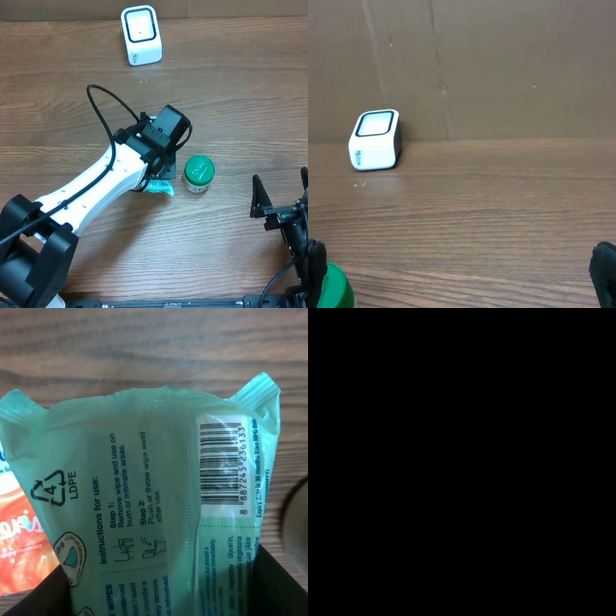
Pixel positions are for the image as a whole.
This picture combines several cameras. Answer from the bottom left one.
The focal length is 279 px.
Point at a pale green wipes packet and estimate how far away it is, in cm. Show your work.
Pixel: (141, 479)
Endpoints: (34, 509), (267, 493)
Size in pixels = sqrt((267 - 34)^2 + (509 - 493)^2) = 234 px
Physical size: about 6.4 cm
Distance = focal length * physical size / size in pixels = 279 * 6.4 / 234 = 7.6 cm
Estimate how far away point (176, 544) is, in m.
0.074
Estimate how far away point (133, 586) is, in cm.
7.3
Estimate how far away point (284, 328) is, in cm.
13.9
